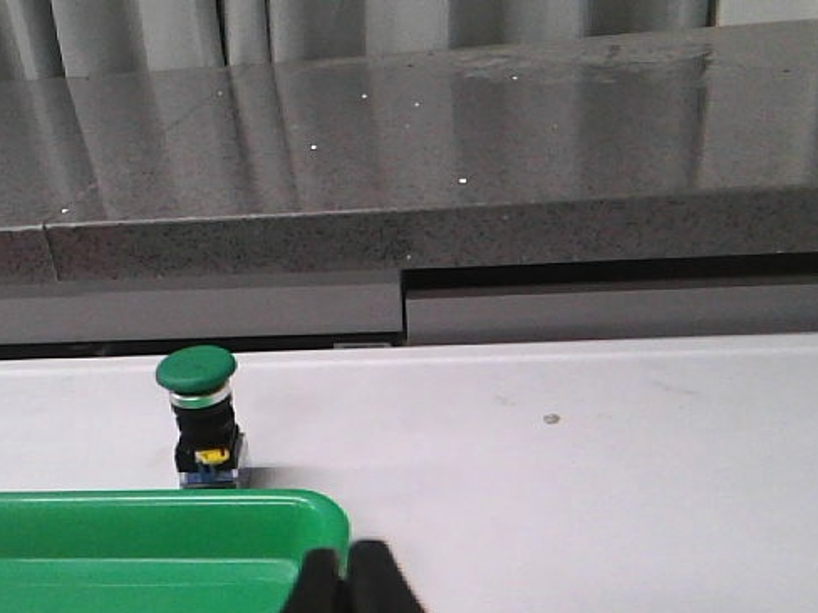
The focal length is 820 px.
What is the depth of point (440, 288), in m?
0.55
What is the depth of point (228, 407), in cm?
40.1
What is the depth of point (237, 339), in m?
0.58
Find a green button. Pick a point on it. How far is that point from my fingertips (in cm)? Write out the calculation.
Where the fingertips would meet: at (359, 608), depth ~ 11.7 cm
Green button: at (196, 369), depth ~ 38.6 cm
Ahead = object depth - fingertip depth = 38.6 - 11.7 = 26.9 cm
Right of the fingertips ~ -6.9 cm
Down from the fingertips ~ -3.8 cm
Total distance = sqrt(ahead**2 + right**2 + down**2) = sqrt(26.9**2 + (-6.9)**2 + (-3.8)**2) = 28.0 cm
